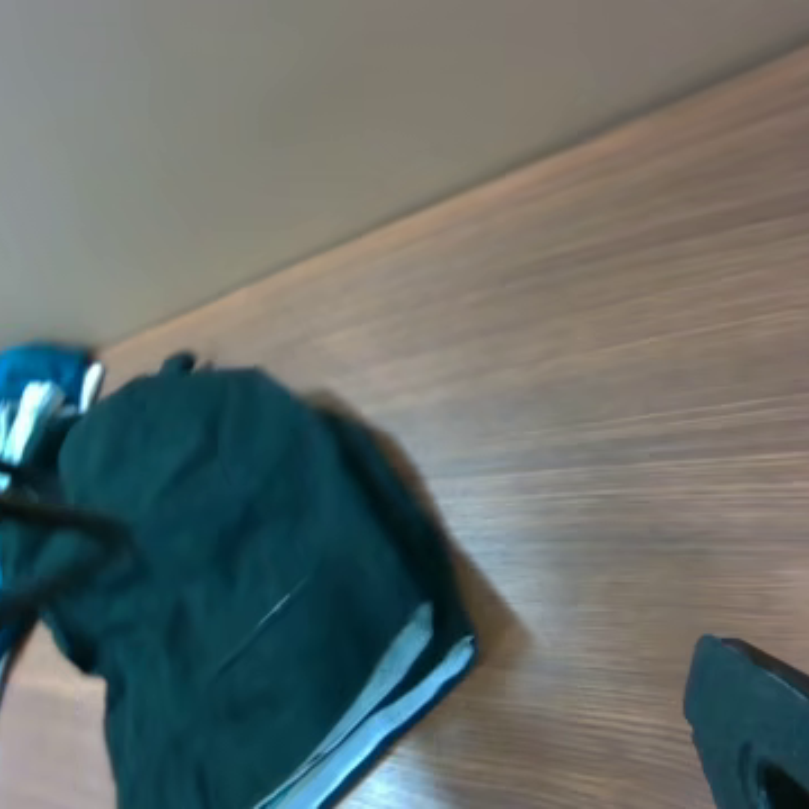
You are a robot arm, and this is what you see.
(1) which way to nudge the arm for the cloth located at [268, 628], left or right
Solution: left
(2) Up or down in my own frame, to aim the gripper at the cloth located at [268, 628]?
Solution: down
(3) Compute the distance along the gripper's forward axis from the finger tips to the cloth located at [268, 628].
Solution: 25.1 cm
